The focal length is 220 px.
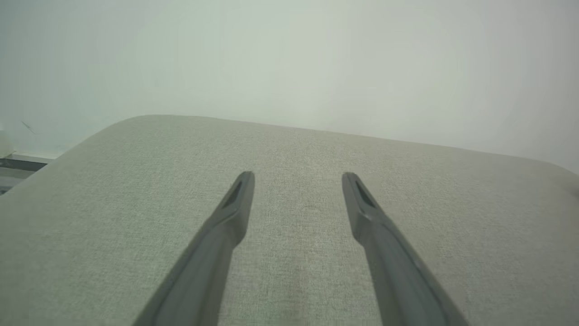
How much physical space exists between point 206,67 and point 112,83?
0.263 metres

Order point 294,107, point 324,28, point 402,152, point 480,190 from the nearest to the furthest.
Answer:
point 480,190
point 402,152
point 324,28
point 294,107

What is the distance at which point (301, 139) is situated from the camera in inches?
15.46

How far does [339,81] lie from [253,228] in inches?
19.60

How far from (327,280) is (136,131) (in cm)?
38.8

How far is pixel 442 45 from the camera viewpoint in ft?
1.745

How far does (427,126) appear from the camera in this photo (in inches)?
25.50

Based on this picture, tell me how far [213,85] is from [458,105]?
0.690 meters

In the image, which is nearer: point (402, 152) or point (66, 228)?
point (66, 228)

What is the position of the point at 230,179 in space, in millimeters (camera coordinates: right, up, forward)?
(-76, -10, 272)

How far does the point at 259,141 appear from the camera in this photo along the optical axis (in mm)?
365

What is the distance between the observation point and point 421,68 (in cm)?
56.3

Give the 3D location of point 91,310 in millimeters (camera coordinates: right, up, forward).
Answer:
(-146, -101, 147)

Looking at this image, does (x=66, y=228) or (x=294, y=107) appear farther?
(x=294, y=107)

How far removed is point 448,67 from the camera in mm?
560

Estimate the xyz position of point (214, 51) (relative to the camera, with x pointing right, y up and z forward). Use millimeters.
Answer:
(-191, 299, 535)

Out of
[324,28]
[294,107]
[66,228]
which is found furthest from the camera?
[294,107]

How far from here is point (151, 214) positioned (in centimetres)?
21.8

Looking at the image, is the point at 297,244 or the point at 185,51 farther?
the point at 185,51

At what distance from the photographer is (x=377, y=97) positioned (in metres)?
0.602

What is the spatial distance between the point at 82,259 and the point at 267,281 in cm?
16.0

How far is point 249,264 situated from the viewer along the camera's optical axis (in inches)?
7.39

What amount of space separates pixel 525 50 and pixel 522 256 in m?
0.627
